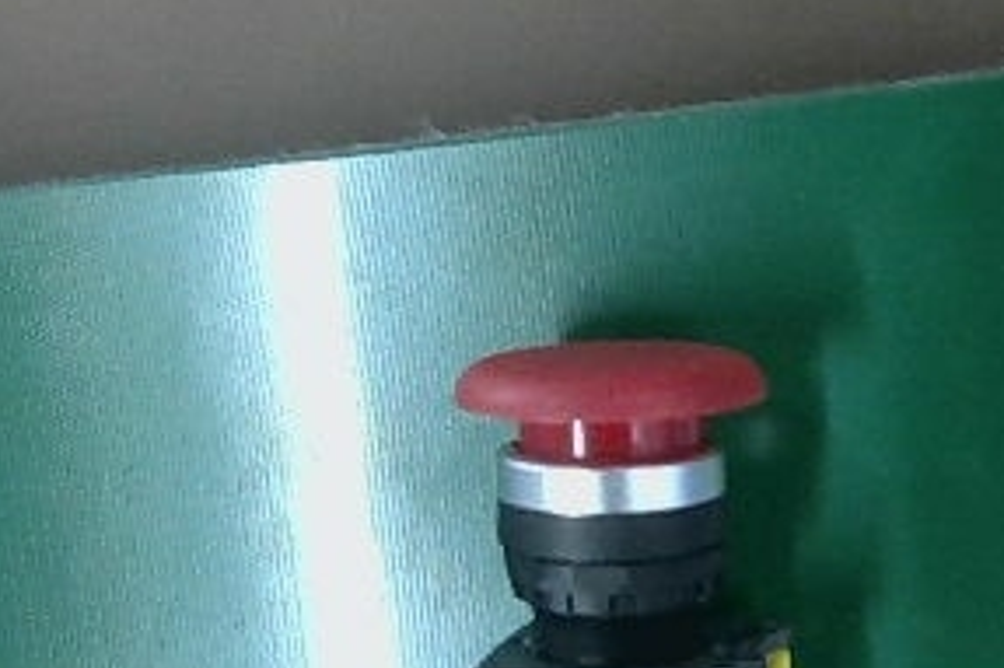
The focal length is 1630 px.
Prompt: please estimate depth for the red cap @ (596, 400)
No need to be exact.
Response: It's about 20 cm away.

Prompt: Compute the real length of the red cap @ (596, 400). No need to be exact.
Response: It measures roughly 4 cm.

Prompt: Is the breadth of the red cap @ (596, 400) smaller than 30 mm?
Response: Yes

